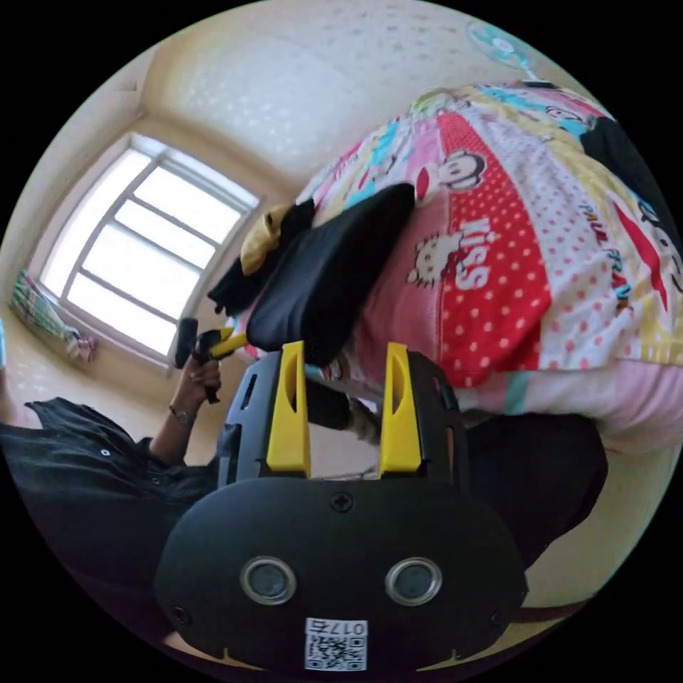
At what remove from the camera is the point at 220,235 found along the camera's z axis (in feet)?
4.963

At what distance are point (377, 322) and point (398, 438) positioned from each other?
0.176 m

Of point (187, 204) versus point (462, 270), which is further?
point (187, 204)

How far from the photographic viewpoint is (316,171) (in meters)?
1.356

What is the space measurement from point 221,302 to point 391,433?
85.1 centimetres

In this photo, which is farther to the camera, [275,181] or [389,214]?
[275,181]

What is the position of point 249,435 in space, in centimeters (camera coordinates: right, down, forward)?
(-3.5, 3.3, 6.6)

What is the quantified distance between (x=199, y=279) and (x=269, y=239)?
125.1 centimetres

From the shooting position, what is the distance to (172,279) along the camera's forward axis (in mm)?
1302

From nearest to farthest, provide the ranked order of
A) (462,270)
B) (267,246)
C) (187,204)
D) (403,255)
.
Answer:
1. (462,270)
2. (403,255)
3. (267,246)
4. (187,204)

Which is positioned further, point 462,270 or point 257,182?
point 257,182

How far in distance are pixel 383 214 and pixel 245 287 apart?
0.670m

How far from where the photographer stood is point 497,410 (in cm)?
13.5

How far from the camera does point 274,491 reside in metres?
0.046

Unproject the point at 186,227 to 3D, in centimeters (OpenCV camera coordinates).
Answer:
(-143.2, -110.5, 129.1)

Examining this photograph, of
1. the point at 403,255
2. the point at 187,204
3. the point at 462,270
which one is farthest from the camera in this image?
the point at 187,204

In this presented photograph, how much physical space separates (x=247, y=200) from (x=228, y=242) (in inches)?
20.18

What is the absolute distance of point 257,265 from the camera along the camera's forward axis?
2.273 feet

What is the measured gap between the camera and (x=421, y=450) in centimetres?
6.3

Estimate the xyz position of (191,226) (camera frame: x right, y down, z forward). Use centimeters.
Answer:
(-139.7, -112.5, 133.2)

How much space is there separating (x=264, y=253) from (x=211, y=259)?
1.217 m

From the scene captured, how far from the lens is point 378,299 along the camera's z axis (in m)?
0.238

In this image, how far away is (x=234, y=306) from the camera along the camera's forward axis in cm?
75.4
